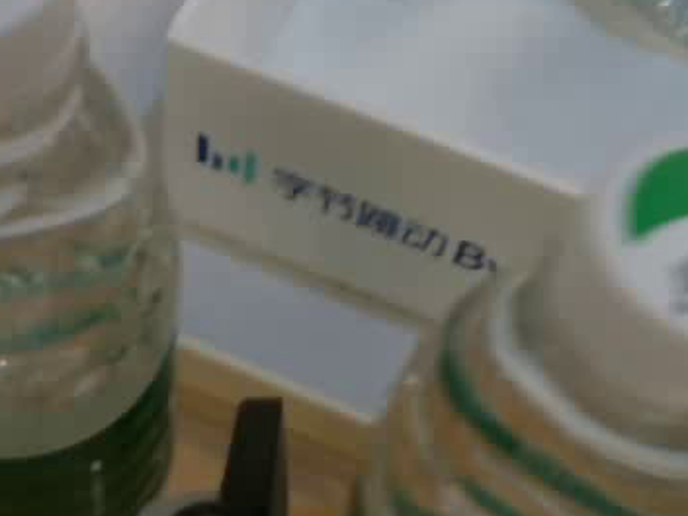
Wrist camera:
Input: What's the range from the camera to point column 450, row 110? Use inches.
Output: 15.2 in.
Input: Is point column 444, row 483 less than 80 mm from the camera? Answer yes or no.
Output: No.
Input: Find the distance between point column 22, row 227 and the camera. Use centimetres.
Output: 17.9 cm.
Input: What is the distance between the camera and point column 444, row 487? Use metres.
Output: 0.178 m.
